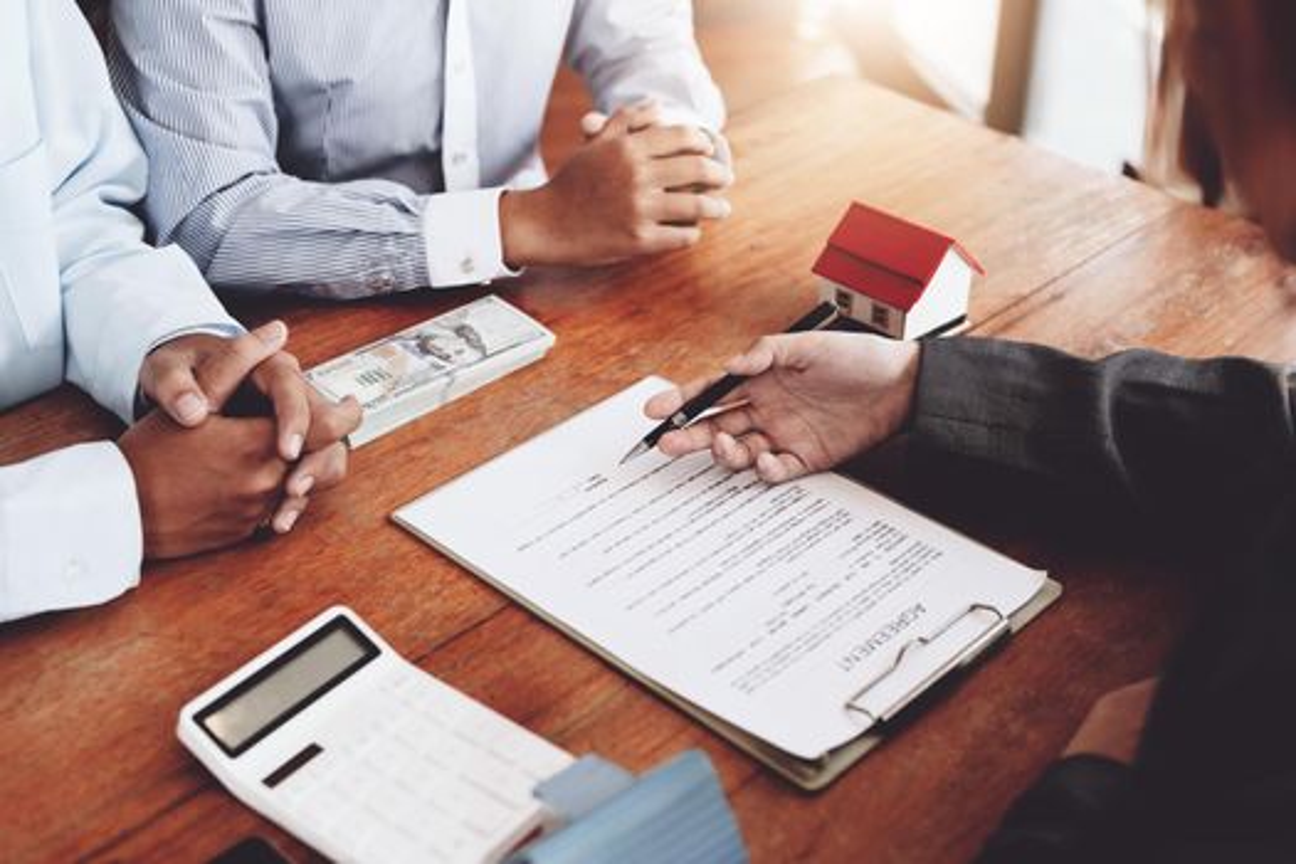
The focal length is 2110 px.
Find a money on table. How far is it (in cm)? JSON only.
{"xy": [433, 364], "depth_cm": 126.8}
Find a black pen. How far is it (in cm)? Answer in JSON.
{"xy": [722, 388], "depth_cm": 120.6}
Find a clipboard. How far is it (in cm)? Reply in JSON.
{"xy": [764, 749], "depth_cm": 101.8}
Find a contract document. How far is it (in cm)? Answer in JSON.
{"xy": [726, 576], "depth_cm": 110.7}
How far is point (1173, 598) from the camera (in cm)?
110.3
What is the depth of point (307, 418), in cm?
117.7
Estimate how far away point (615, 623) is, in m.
1.08
